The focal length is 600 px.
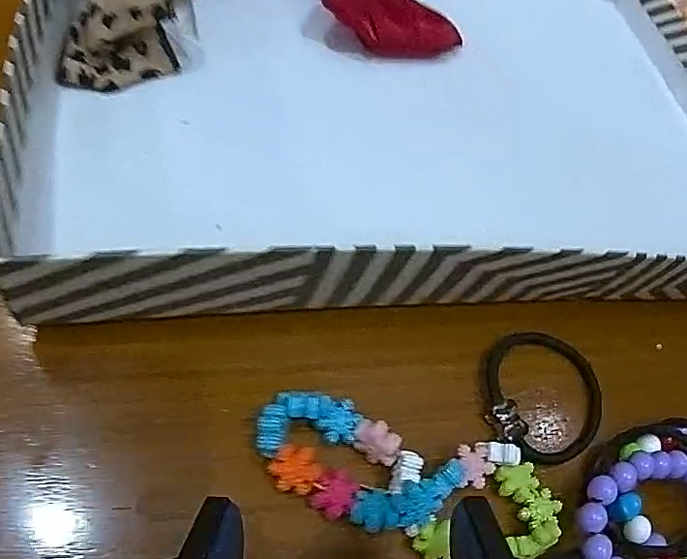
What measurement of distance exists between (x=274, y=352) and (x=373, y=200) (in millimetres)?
64

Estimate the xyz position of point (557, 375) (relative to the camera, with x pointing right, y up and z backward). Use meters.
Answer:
(0.071, -0.031, -0.187)

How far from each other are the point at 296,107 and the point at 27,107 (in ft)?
0.31

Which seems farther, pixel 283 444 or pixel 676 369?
pixel 676 369

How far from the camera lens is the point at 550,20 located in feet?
0.98

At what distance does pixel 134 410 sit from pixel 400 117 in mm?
143

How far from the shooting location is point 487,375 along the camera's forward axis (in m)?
0.18

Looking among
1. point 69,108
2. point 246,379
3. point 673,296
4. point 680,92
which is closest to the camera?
point 246,379

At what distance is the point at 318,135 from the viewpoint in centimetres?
20.7

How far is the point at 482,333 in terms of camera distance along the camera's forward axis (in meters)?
0.19

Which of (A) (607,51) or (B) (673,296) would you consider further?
(A) (607,51)

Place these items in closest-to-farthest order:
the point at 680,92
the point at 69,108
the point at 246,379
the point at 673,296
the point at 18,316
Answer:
1. the point at 18,316
2. the point at 246,379
3. the point at 69,108
4. the point at 673,296
5. the point at 680,92

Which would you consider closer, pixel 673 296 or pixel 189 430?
pixel 189 430

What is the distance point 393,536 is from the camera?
0.15 m

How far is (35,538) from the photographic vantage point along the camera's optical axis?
0.411 ft

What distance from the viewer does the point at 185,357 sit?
0.16 m

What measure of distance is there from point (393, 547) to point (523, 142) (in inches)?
6.62

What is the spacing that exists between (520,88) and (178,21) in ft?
0.49

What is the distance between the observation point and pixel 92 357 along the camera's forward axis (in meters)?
0.15

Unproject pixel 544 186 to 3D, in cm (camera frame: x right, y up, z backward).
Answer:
(7.9, 3.8, -22.6)

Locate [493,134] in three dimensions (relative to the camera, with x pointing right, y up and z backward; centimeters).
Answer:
(6.1, 6.0, -23.3)

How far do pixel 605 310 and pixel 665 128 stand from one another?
14.2 centimetres

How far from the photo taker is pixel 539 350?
19.0 cm
